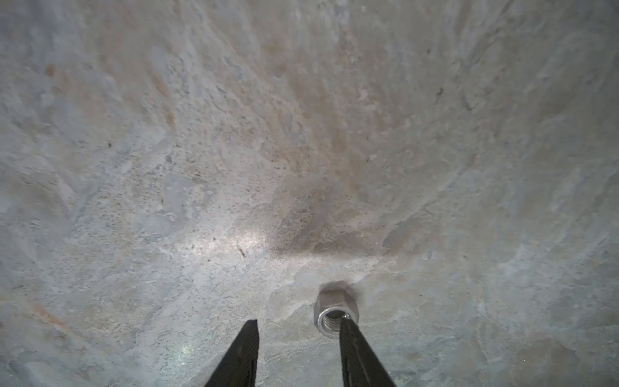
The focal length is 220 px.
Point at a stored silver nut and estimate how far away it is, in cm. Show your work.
Location: (336, 305)
Opposite edges: (316, 326), (351, 297)
Apparent span = √((351 - 316)² + (326 - 297)²) = 45 px
Real span ≈ 2.6 cm
Depth = focal length · real span / apparent span = 220 · 2.6 / 45 = 12.7 cm
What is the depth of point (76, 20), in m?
0.093
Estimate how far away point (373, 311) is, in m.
0.137
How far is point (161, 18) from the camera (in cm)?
9.2
